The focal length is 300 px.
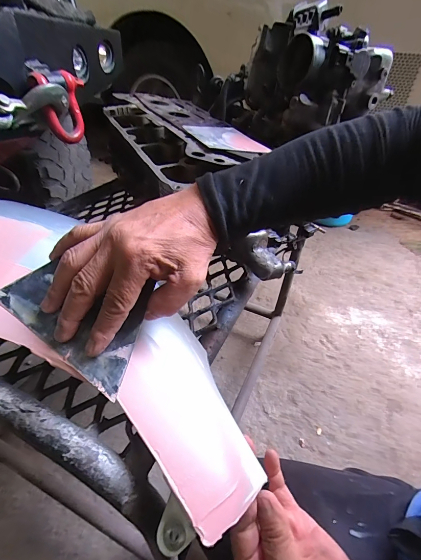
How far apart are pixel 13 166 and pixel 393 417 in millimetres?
1305

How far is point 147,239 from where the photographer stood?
218 millimetres

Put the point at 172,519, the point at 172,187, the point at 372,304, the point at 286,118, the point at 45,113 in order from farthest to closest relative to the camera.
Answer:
the point at 372,304 → the point at 45,113 → the point at 286,118 → the point at 172,187 → the point at 172,519

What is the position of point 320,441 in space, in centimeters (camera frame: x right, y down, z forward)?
(25.9, 38.4, 70.7)

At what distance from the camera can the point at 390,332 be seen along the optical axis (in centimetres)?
101.5

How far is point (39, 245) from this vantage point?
309 millimetres

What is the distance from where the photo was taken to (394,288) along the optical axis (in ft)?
4.004

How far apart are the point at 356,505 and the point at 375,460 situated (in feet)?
1.254

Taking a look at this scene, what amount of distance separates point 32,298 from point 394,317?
1.162 m

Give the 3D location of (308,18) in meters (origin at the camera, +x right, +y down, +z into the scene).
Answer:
(0.139, -0.371, 0.424)

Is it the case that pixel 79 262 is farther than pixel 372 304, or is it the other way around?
pixel 372 304

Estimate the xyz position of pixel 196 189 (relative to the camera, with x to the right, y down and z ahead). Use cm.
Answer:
(-1.2, -7.9, 25.9)

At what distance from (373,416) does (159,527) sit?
744 millimetres

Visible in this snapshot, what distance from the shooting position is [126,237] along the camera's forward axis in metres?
0.217

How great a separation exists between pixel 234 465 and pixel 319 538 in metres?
0.110

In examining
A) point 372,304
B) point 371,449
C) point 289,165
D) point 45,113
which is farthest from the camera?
point 372,304

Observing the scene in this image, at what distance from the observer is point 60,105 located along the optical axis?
1.590 ft

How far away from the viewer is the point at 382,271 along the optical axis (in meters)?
1.320

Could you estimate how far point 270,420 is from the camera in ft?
2.445

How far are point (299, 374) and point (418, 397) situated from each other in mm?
326

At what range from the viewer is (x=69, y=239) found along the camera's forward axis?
0.259 meters

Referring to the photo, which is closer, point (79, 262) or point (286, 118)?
point (79, 262)
